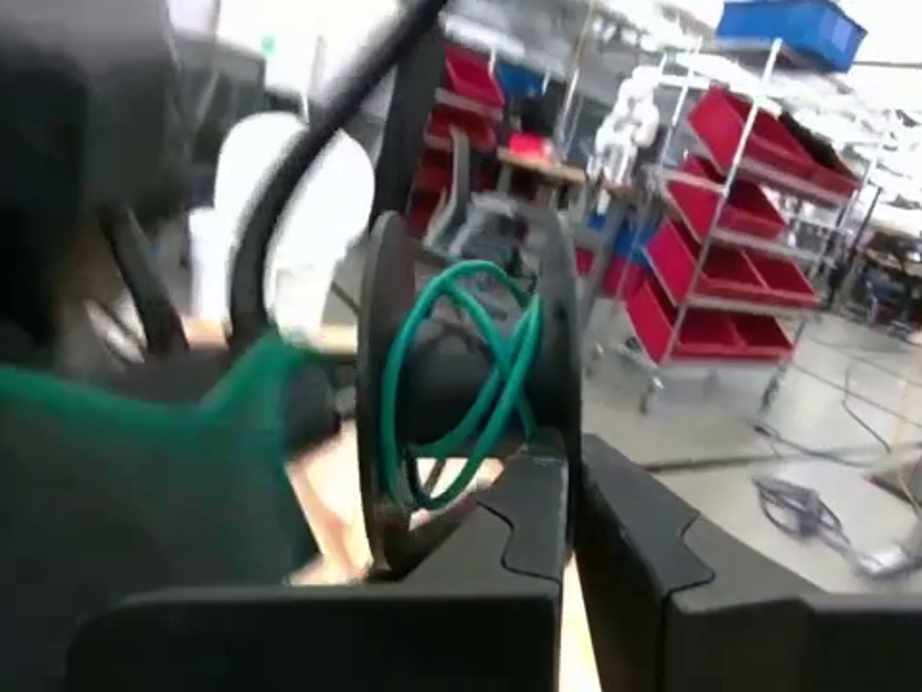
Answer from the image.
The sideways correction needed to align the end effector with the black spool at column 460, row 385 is 2.0 cm left.
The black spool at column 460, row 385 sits 11.3 cm from the camera.
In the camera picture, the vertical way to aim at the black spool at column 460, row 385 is up.
